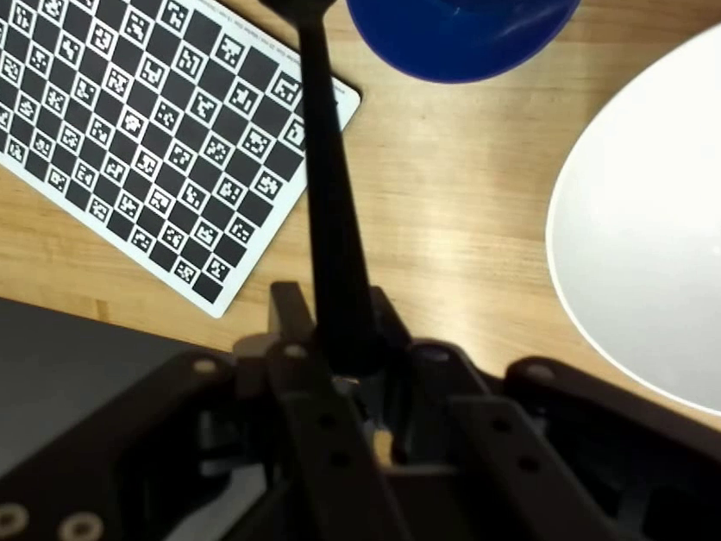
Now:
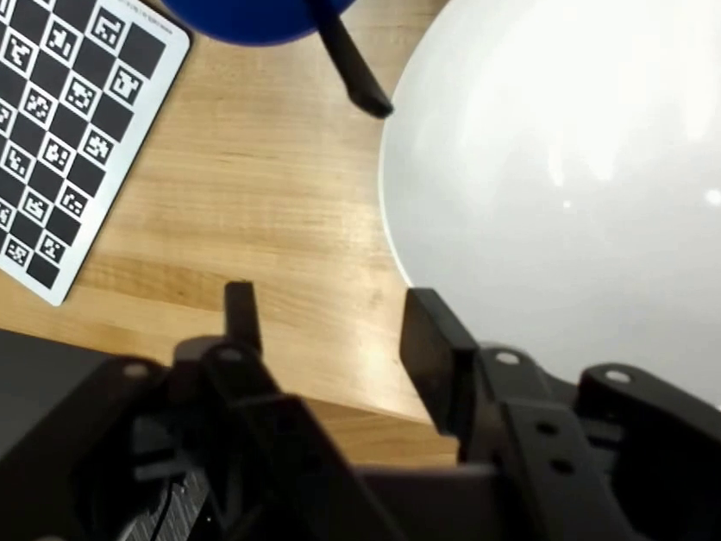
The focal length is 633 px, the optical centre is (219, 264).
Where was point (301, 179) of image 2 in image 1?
[454, 214]
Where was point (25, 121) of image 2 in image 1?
[204, 163]
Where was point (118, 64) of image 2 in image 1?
[293, 117]
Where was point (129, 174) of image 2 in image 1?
[295, 208]
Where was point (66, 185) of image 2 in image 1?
[236, 216]
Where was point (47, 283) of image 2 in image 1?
[210, 298]
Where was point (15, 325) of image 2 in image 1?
[176, 334]
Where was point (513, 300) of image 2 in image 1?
[662, 328]
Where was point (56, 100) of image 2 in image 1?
[234, 146]
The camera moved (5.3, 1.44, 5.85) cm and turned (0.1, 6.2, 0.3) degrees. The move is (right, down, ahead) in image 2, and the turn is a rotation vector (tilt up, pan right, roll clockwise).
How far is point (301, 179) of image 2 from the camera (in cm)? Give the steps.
Match in image 1: (454, 214)
Lens distortion: small
Corrected for the turn = (454, 214) rotated by (-0.1, -6.2, -0.3) degrees = (379, 216)
Parallax in x = 379 - 301 = 78 px
Pixels from centre = 379 - 219 = 160 px
Depth = (focal length * move right - pixels from centre * move ahead) / parallax = (633 * 5.3 - 160 * 5.85) / 78 = (3354.9 - 936) / 78 = 2418.9 / 78 = 31.0 cm
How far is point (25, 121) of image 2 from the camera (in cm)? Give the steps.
Match in image 1: (204, 163)
Lens distortion: small
Corrected for the turn = (204, 163) rotated by (-0.1, -6.2, -0.3) degrees = (134, 164)
Parallax in x = 134 - 25 = 109 px
Pixels from centre = 134 - 219 = -85 px
Depth = (focal length * move right - pixels from centre * move ahead) / parallax = (633 * 5.3 - (-85) * 5.85) / 109 = (3354.9 - (-497.25)) / 109 = 3852.15 / 109 = 35.3 cm
